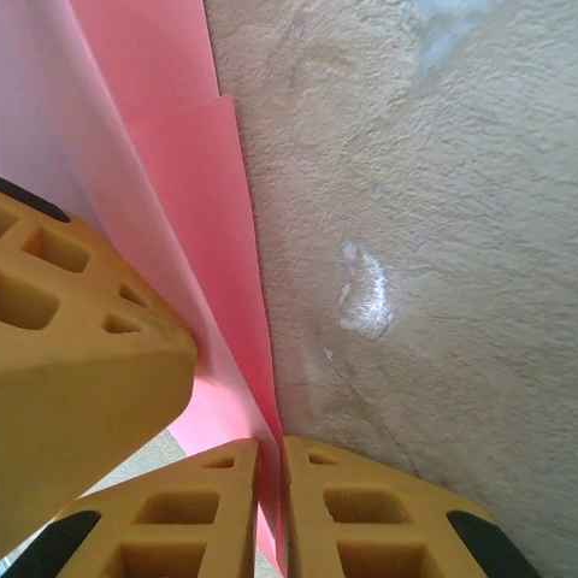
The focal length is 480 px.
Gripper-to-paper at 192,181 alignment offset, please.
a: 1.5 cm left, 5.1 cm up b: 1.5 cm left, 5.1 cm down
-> a
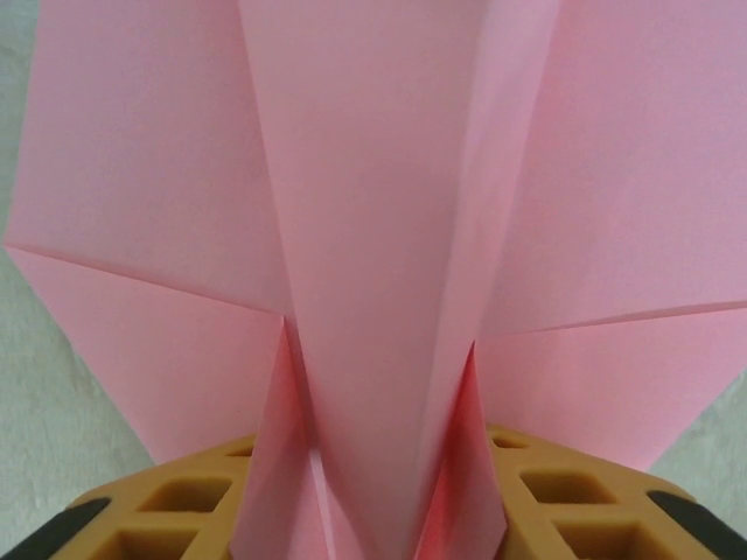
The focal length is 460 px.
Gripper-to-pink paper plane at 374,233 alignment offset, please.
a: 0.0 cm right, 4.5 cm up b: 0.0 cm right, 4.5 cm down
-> a
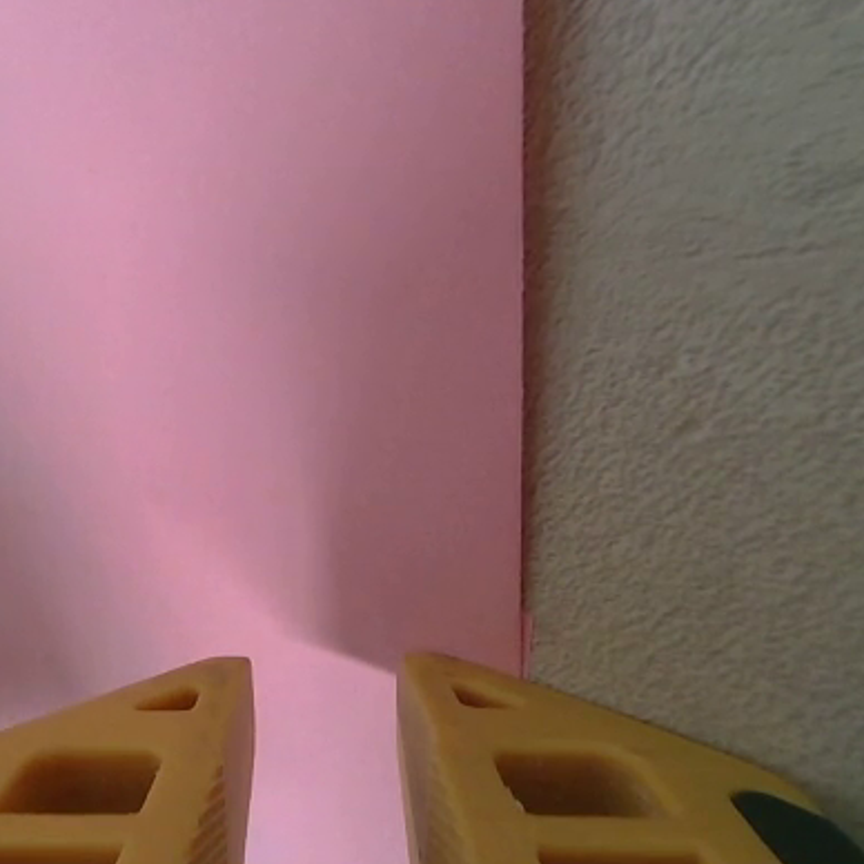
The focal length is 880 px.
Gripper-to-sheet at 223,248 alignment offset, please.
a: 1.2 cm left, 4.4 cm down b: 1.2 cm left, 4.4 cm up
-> b
